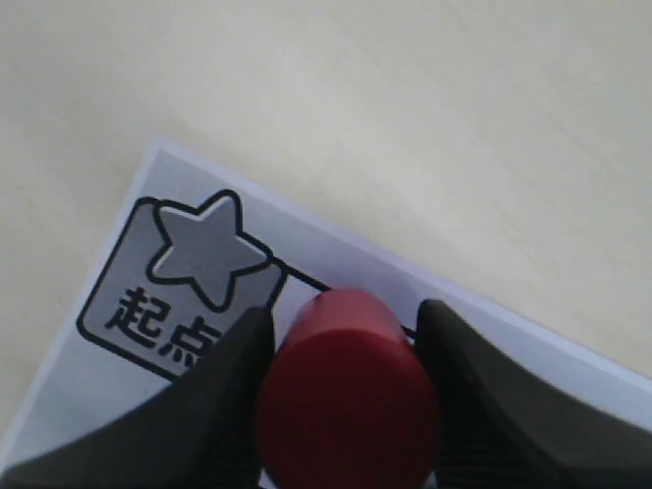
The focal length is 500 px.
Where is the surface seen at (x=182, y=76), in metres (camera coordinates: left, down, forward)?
(0.044, -0.047, 0.157)

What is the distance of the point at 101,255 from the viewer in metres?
0.16

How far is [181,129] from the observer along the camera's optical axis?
0.516 feet

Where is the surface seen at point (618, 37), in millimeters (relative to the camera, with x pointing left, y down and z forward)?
(-92, -60, 160)

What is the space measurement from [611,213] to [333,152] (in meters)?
0.09

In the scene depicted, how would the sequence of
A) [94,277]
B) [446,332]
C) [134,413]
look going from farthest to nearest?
[94,277], [446,332], [134,413]

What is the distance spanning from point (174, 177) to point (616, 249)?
0.14 m

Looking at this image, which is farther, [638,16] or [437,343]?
[638,16]

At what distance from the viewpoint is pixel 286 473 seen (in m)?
0.09

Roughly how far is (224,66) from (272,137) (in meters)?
0.03

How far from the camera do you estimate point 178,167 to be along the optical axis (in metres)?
0.16

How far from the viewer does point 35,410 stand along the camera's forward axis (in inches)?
6.23

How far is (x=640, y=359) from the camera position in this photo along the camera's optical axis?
0.16 metres

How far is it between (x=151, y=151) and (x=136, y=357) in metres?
0.06

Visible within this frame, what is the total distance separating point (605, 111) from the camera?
16.0 centimetres

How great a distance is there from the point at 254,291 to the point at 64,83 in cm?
8.7

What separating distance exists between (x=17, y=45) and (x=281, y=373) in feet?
0.45

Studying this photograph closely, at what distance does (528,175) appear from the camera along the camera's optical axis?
0.16m

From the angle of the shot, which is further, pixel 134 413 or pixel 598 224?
pixel 598 224

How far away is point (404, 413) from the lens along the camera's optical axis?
89 millimetres

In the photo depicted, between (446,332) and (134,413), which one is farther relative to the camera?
(446,332)

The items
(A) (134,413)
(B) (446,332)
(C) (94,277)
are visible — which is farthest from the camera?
(C) (94,277)

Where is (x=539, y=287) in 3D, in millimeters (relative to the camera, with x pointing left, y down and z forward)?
(-68, 19, 160)
